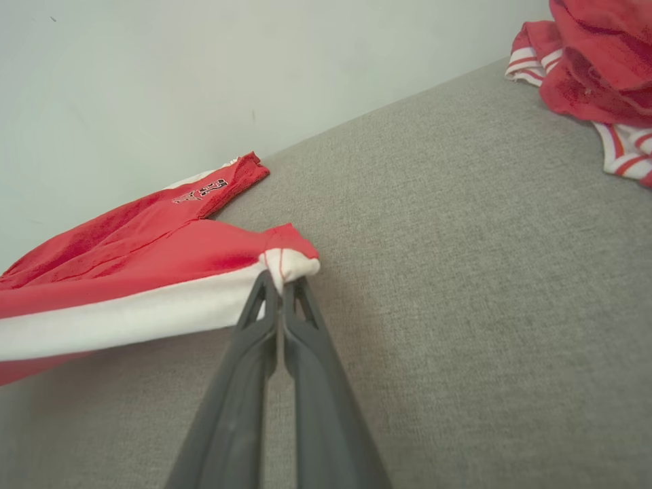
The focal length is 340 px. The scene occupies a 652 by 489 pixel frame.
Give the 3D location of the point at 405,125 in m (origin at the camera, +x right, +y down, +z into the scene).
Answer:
(0.065, -0.100, 0.295)

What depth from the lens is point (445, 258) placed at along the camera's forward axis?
175mm

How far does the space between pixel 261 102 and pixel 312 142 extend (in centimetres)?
22.3

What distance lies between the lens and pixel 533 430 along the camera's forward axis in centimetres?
11.5

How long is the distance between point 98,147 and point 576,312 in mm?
690

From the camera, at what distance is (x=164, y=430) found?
0.160 meters

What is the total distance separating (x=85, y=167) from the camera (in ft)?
1.925

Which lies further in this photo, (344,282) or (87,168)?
(87,168)

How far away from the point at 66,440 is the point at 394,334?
21.2 centimetres

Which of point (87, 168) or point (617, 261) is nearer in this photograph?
point (617, 261)

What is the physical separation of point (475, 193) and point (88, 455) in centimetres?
26.9

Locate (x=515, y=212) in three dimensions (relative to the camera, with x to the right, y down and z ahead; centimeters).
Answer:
(9.6, -1.6, 18.0)

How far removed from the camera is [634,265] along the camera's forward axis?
0.465 ft

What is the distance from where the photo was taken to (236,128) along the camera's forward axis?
543mm

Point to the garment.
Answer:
[128, 272]

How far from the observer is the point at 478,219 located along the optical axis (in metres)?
0.185

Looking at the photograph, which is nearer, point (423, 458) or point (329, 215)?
point (423, 458)

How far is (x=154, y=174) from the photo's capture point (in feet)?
1.951
